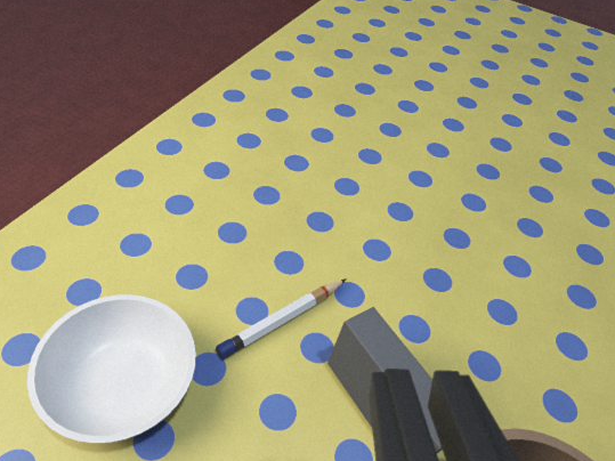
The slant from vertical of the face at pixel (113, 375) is 90°.
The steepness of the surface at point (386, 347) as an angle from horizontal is 0°.
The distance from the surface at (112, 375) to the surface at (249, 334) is 3 inches.
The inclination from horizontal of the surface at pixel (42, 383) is 65°.
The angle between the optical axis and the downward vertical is 43°.
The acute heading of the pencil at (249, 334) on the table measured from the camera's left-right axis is 38°.
